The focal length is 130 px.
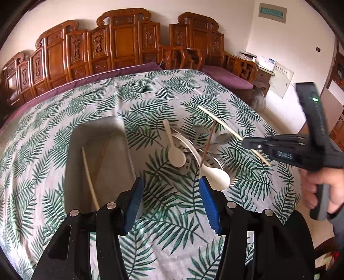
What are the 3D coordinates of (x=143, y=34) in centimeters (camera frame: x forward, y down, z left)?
(89.3, -105.4, 26.7)

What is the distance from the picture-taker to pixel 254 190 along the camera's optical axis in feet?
0.756

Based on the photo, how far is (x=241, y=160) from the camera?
281 mm

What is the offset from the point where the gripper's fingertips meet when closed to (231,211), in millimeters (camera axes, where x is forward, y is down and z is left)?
(-59, 7, -38)

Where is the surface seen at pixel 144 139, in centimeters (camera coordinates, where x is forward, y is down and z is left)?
(29.9, -1.7, 6.2)

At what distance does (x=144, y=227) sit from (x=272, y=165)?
339 mm

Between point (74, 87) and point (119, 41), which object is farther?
point (119, 41)

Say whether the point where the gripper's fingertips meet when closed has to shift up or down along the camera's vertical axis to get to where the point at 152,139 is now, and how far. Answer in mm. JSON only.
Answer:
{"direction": "up", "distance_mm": 51}

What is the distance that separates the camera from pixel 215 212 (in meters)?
0.077

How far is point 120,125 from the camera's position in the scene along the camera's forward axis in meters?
0.277

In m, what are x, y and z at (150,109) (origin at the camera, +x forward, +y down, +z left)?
(0.378, -0.109, 0.064)

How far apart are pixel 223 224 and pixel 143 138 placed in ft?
0.858

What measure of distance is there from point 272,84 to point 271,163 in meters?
1.663

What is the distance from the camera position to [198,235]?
0.568 ft

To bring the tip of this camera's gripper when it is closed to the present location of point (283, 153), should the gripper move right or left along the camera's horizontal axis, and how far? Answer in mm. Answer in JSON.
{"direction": "right", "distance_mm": 136}

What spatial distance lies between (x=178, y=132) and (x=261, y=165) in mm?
228

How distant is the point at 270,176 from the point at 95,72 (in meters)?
1.405

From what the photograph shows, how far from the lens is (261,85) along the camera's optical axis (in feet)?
4.059

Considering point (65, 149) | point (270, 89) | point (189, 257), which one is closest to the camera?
point (189, 257)

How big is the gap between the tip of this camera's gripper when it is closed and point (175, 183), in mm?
109

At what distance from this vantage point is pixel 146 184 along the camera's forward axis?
228 mm

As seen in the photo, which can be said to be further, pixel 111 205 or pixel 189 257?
pixel 189 257

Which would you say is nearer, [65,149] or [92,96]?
[65,149]

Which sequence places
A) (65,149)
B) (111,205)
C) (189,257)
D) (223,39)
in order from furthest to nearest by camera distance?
(223,39) → (65,149) → (189,257) → (111,205)

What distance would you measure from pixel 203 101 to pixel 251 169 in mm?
281

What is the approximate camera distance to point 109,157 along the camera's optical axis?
10.03 inches

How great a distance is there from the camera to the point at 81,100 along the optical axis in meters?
0.403
